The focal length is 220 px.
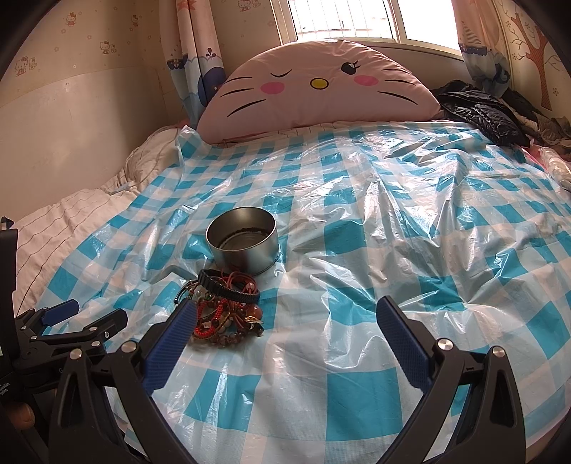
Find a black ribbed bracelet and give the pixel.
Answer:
(228,287)

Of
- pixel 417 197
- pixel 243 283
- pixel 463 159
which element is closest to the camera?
pixel 243 283

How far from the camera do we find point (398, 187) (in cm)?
36.4

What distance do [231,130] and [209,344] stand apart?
893 mm

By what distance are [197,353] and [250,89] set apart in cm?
95.0

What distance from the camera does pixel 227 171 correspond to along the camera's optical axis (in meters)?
0.67

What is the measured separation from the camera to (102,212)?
412 mm

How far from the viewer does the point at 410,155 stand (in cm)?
50.3

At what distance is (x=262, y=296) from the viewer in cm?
24.8

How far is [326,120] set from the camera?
2.625ft

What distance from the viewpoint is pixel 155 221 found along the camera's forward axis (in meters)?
0.43

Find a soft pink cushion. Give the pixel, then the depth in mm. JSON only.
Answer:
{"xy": [318, 89], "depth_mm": 732}

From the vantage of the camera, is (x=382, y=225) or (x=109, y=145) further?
(x=109, y=145)

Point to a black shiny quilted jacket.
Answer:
(482, 111)

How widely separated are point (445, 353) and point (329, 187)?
15.30 inches

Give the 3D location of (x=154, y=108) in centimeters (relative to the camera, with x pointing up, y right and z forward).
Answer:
(75.8, -76.5, 93.4)

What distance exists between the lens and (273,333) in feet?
0.66

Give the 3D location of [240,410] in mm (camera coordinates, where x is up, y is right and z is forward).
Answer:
(-130, -35, 127)

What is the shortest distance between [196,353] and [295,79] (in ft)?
3.15

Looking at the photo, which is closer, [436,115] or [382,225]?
[382,225]
